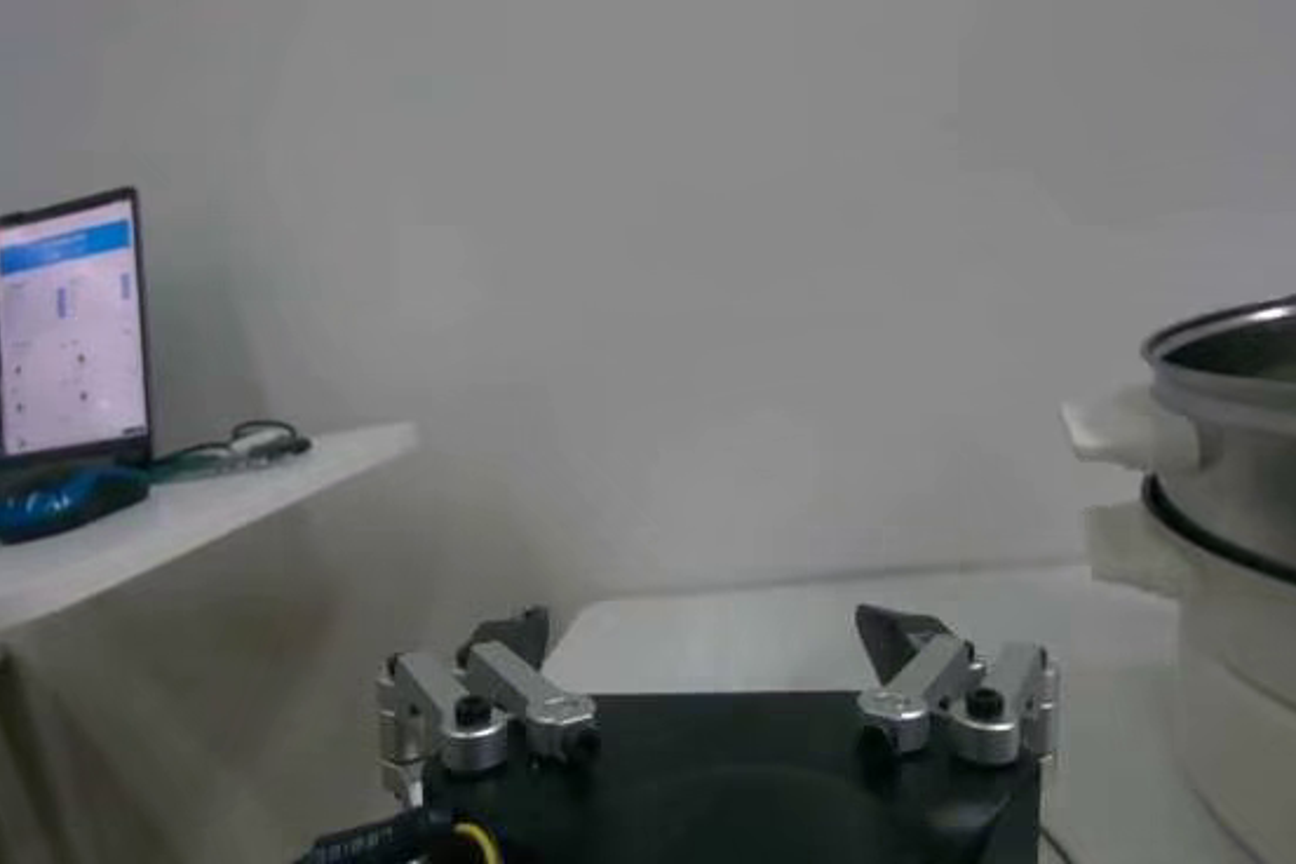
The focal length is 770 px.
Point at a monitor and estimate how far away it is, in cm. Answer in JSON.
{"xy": [29, 381], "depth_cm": 70.9}
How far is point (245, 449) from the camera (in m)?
0.58
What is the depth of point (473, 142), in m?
0.69
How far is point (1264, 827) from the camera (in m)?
0.31
